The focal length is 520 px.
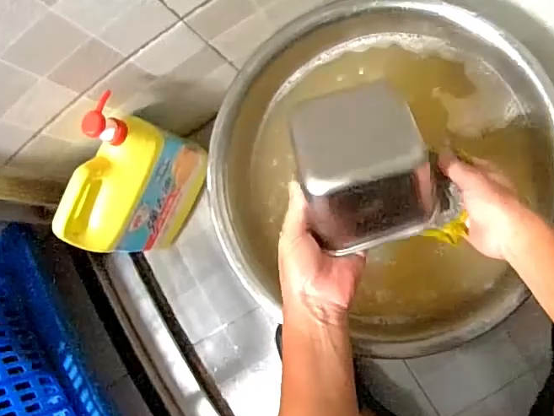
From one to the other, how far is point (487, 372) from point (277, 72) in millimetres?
535

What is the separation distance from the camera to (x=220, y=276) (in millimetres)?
815

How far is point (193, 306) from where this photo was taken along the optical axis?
2.699 ft

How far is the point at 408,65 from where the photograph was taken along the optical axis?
26.38 inches

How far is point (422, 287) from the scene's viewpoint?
665 millimetres

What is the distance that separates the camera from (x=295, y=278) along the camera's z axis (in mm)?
498

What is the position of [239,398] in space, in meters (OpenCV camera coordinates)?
(-0.072, 0.306, 0.811)

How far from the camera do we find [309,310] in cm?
49.3

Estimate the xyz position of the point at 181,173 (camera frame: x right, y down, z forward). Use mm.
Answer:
(-138, -47, 732)

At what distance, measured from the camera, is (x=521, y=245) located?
16.80 inches

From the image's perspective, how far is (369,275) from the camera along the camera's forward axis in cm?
69.4

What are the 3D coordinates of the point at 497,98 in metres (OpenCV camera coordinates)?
(0.287, -0.147, 0.628)

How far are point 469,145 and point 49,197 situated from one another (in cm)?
62.5

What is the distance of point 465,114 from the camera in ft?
2.104
